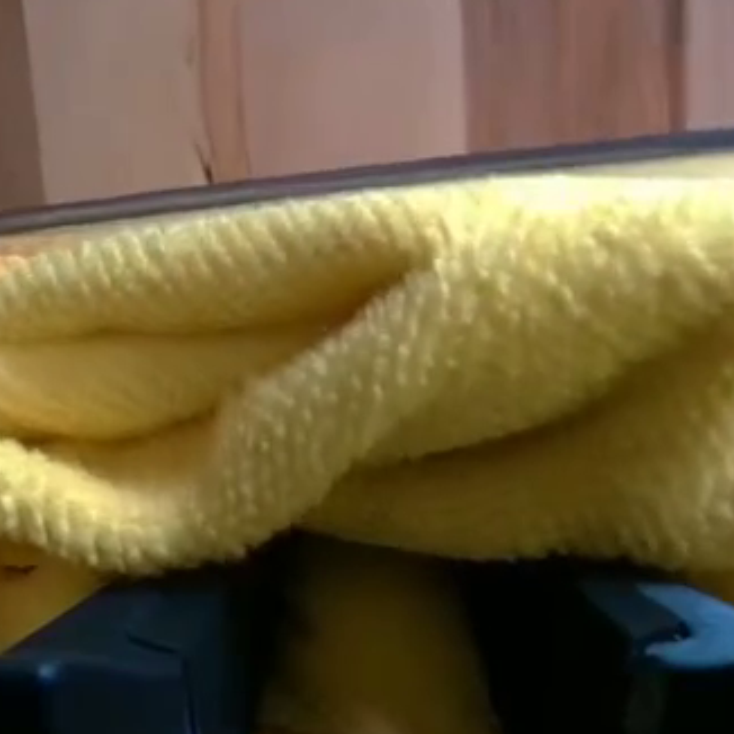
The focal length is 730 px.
the yellow microfiber towel located at x=658, y=372 L-R distance from jaws	2.3 centimeters right
in-hand camera vertical offset from the gripper's centerline to the yellow microfiber towel located at x=658, y=372	3.1 centimeters up
depth to the yellow microfiber towel located at x=658, y=372	7.0 centimeters
